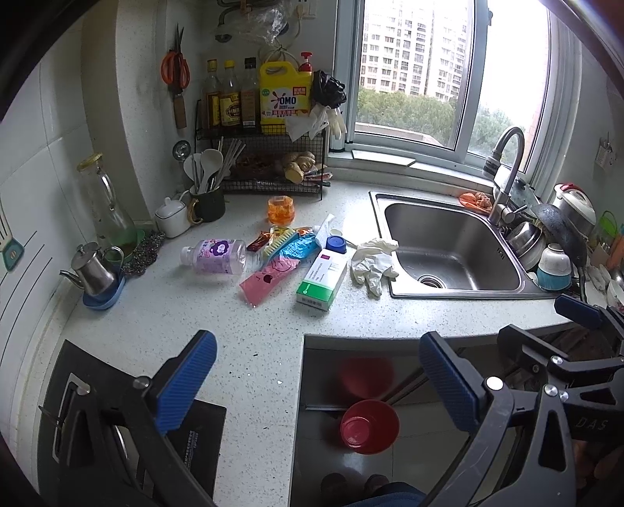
farther one between pixel (304, 94) and pixel (435, 371):
pixel (304, 94)
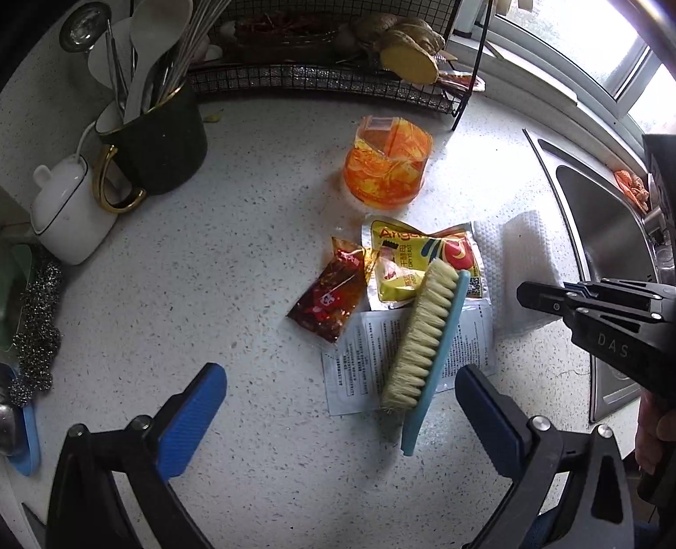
farther one between pixel (222, 299) and pixel (508, 113):
pixel (508, 113)
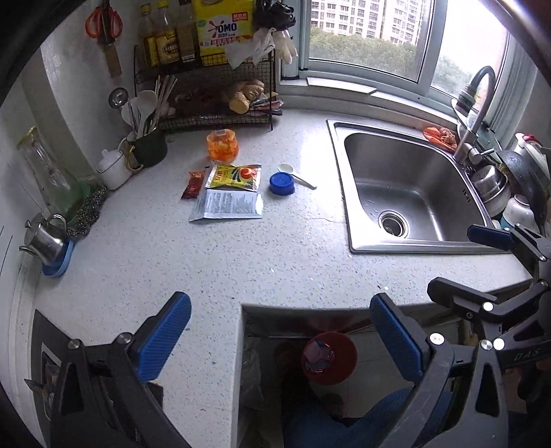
farther one between pixel (157, 86) and pixel (392, 85):
pixel (392, 85)
